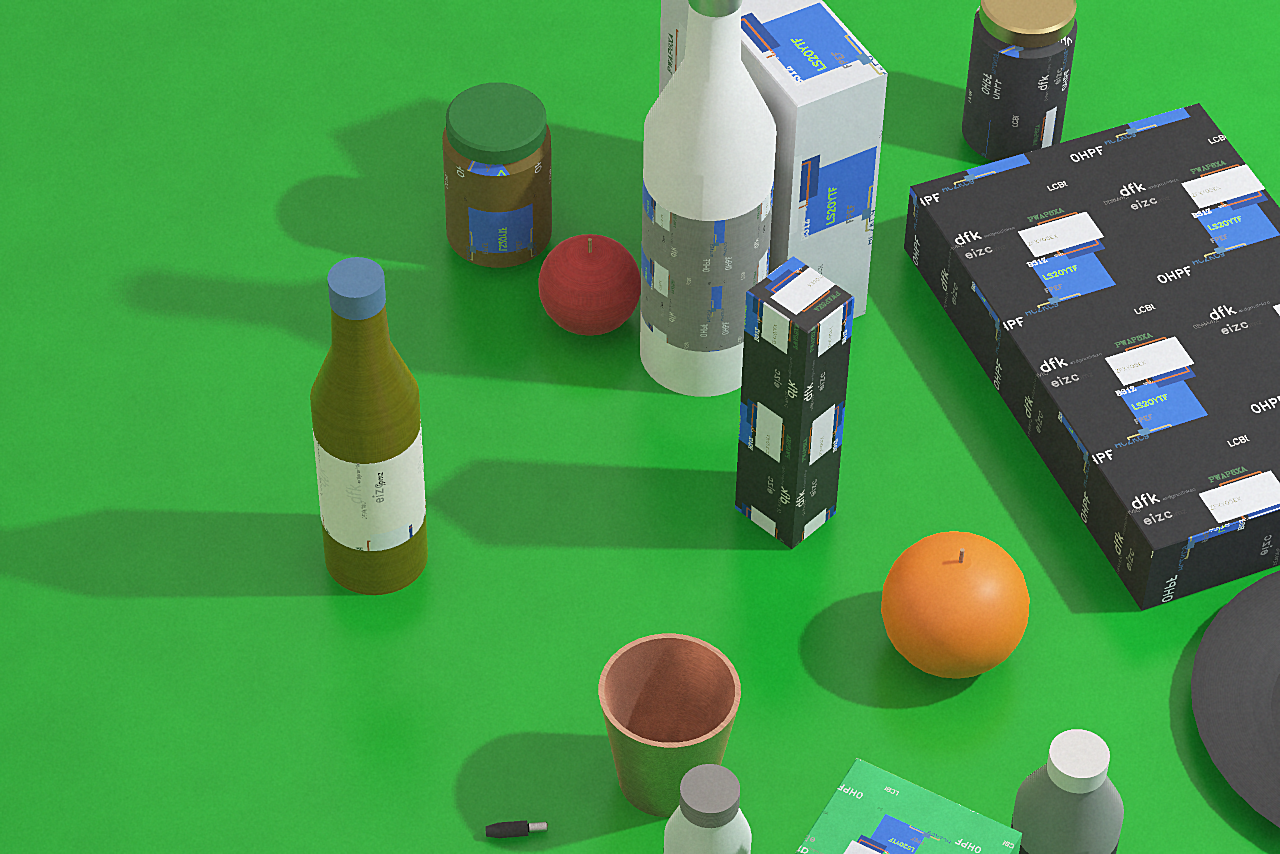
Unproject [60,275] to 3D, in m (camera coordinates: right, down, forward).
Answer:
(-0.362, -0.095, 2.074)

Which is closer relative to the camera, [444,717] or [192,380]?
[444,717]

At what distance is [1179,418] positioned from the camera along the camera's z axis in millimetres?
1930

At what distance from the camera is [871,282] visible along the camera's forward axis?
2078 mm

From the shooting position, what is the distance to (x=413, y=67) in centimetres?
220.6

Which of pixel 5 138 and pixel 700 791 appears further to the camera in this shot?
pixel 5 138

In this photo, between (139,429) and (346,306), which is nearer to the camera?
(346,306)

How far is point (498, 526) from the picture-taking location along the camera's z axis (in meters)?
1.94

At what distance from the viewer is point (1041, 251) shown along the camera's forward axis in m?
2.02

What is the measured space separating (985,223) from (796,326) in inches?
10.91

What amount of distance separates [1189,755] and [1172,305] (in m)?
0.30

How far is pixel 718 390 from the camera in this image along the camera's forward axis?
2.01 meters

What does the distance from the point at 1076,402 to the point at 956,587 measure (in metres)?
0.17

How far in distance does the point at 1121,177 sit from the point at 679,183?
331mm

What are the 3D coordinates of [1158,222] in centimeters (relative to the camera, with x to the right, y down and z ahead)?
(31.9, -12.6, 203.7)

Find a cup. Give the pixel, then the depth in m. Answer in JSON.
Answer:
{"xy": [666, 709], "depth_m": 1.822}

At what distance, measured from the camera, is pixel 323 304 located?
6.758 feet

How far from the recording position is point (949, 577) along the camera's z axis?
5.985ft
